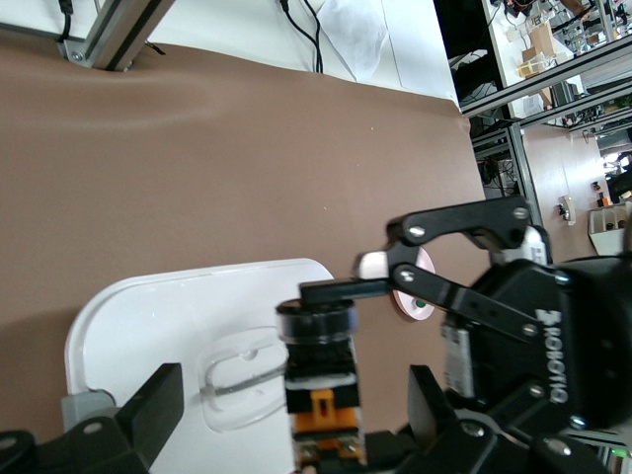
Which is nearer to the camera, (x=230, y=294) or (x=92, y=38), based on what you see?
(x=230, y=294)

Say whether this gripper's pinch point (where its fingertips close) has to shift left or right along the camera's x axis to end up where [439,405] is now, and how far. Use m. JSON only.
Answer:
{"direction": "right", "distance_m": 0.048}

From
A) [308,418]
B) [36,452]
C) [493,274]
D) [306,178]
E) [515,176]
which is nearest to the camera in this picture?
[36,452]

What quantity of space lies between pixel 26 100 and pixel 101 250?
0.620ft

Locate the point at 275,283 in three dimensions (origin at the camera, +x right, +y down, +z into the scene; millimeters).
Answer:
(-52, 51, 456)

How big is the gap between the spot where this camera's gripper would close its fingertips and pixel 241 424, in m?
0.268

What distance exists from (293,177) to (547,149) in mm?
2040

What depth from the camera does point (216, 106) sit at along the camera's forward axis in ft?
2.042

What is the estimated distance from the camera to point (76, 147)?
46.5 centimetres

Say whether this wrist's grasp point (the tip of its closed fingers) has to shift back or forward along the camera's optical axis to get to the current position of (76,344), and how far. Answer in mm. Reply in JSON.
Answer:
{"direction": "forward", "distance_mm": 140}

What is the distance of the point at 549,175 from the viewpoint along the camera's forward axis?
2.123 m

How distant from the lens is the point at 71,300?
435 mm

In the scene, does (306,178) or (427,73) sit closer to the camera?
(306,178)

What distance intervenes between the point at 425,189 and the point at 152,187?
0.763 meters

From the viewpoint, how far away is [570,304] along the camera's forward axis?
179mm

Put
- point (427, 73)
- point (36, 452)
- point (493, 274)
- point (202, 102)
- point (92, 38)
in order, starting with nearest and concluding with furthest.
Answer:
1. point (36, 452)
2. point (493, 274)
3. point (92, 38)
4. point (202, 102)
5. point (427, 73)

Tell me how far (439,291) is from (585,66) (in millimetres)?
1359

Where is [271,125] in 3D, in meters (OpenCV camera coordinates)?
(-0.088, -0.212, 0.701)

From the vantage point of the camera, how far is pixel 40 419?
1.305 feet

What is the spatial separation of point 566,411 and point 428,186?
96.7 centimetres

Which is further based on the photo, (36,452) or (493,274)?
(493,274)

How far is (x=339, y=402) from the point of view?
15.7cm

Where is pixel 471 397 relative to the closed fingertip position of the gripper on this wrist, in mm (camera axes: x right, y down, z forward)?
(80, 9, 9)

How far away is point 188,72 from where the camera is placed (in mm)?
594

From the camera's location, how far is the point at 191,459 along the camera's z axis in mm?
348

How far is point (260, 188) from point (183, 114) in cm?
16.7

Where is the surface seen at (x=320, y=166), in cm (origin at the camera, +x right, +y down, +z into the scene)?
(0.3, -15.2, 77.8)
